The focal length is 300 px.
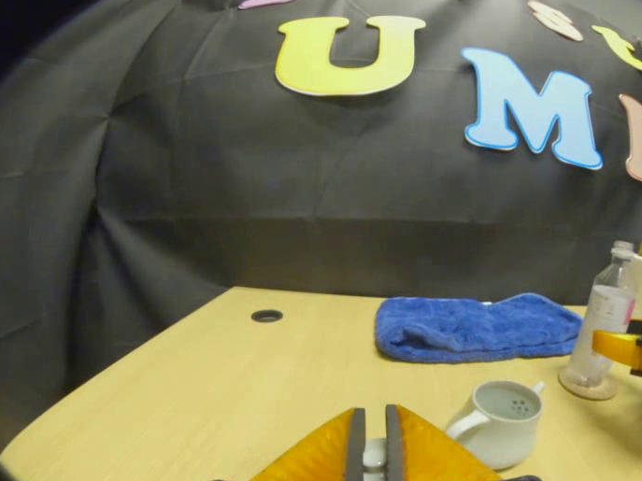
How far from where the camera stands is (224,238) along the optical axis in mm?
661

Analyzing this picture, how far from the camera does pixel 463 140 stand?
56.7cm

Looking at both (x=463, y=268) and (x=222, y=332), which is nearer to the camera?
(x=222, y=332)

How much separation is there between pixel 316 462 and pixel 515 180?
69.0cm

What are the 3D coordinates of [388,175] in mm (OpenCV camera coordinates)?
(135, -158, 601)

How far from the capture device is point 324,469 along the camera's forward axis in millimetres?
73

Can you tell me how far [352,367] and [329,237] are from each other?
341 millimetres

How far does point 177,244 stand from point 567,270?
0.965m

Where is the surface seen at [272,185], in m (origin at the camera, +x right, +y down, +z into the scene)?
(-0.106, -0.135, 0.627)

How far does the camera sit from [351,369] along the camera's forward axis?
0.353m

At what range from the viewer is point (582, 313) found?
0.495 meters

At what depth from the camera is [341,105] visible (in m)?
0.594

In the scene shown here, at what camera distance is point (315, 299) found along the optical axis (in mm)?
633

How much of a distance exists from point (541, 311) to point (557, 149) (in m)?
0.444

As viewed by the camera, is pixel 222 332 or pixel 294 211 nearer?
pixel 222 332

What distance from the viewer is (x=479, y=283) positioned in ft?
1.970

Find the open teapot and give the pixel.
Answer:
(500, 410)

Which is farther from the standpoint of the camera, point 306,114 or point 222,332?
point 306,114
